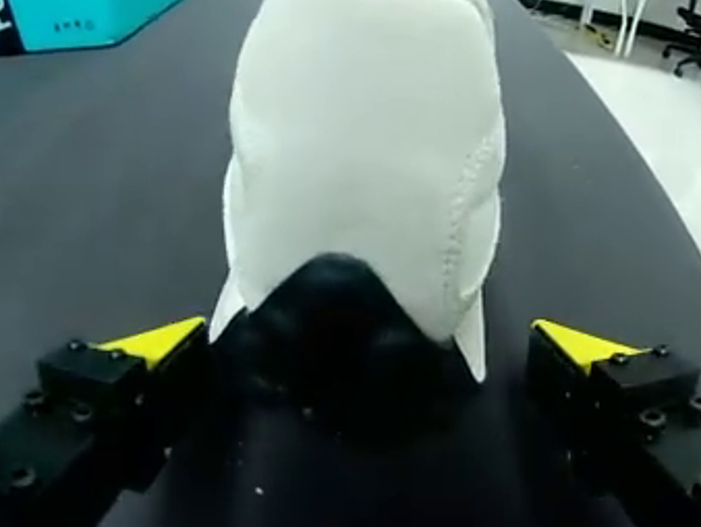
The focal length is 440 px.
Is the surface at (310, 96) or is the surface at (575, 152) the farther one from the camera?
The surface at (575, 152)
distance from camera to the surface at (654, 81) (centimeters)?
About 202.3 centimetres
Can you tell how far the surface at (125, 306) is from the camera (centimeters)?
About 15.4 centimetres
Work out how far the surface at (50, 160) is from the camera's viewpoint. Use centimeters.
About 20.9 centimetres
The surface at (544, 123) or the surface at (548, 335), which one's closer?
The surface at (548, 335)
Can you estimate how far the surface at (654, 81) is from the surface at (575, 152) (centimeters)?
About 267.1 centimetres
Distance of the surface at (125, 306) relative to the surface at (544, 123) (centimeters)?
About 25.4 centimetres
